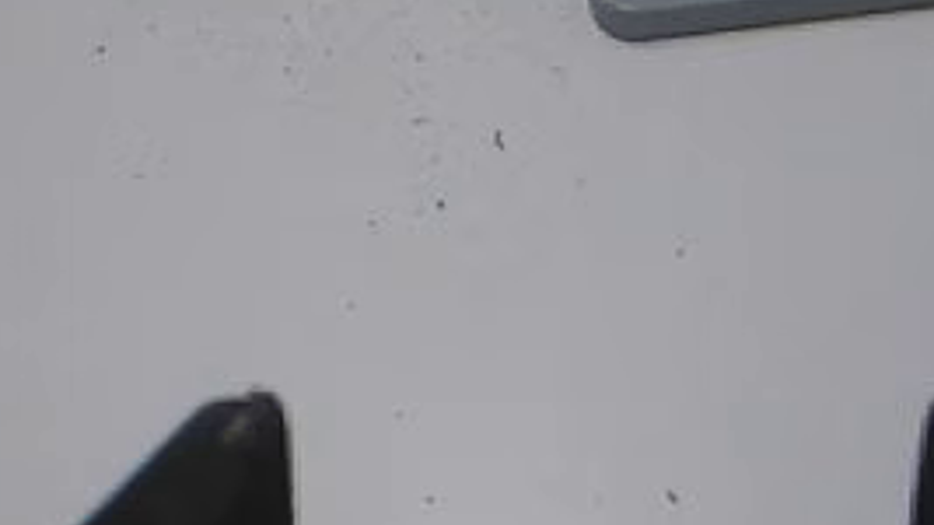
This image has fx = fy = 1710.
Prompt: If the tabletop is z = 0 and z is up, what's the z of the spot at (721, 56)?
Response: 0.0 centimetres.

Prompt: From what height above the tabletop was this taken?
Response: 33.5 centimetres.

